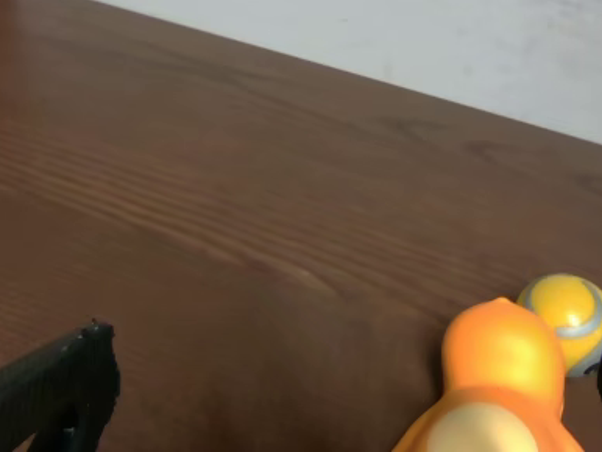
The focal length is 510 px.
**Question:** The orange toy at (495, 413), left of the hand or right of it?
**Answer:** Right

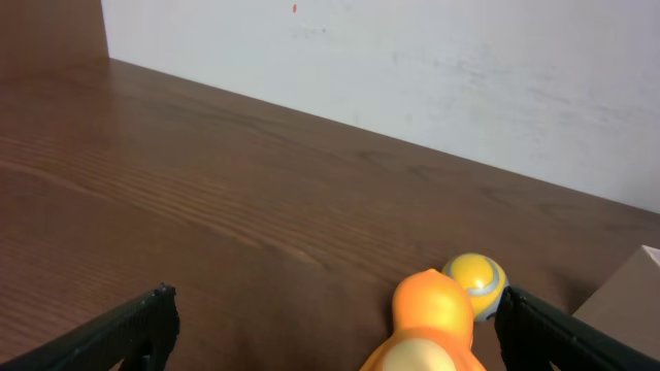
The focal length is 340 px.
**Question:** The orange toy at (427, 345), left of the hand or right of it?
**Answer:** Right

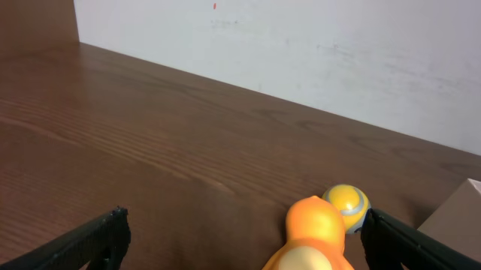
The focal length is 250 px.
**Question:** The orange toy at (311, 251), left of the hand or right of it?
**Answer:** Right

